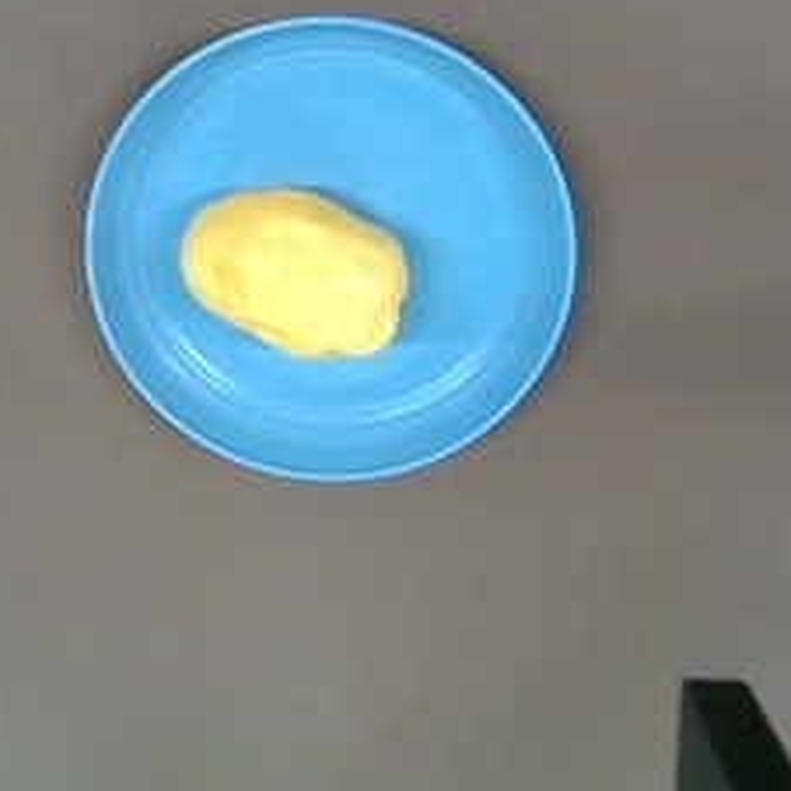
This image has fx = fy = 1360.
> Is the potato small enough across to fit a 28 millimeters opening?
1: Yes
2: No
2
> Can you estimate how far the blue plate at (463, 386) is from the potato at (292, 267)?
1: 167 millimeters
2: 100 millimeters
2
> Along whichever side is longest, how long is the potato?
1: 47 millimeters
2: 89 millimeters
2
